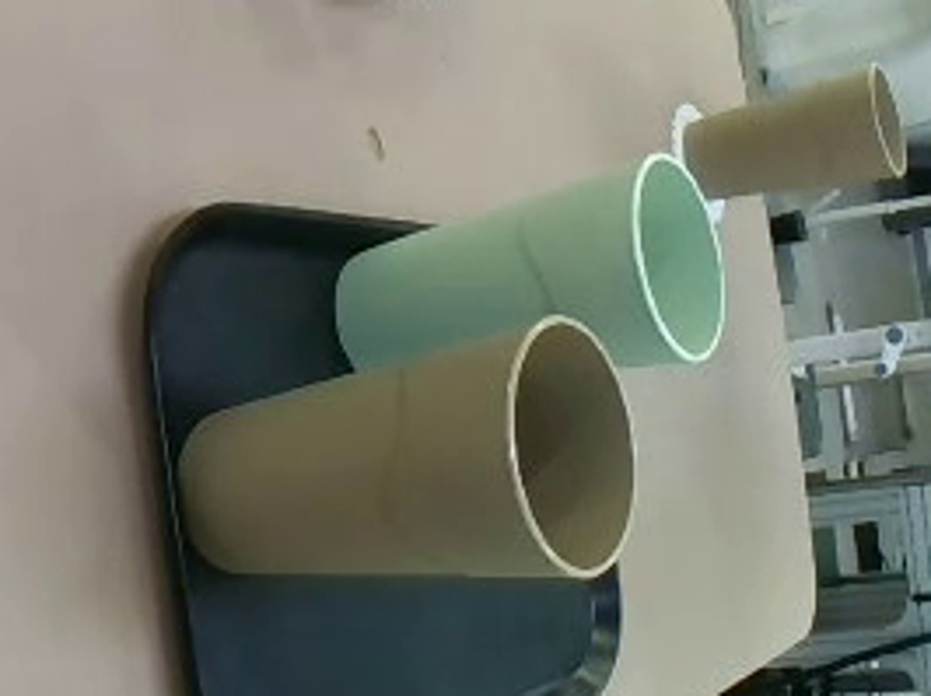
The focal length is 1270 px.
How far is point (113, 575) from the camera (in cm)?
45.0
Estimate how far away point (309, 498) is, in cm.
43.2
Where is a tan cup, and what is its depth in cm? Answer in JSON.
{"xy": [474, 456], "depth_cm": 38.7}
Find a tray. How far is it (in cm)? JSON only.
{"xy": [341, 690], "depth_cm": 54.8}
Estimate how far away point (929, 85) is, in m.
4.039
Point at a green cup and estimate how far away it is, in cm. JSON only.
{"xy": [614, 253], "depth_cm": 47.7}
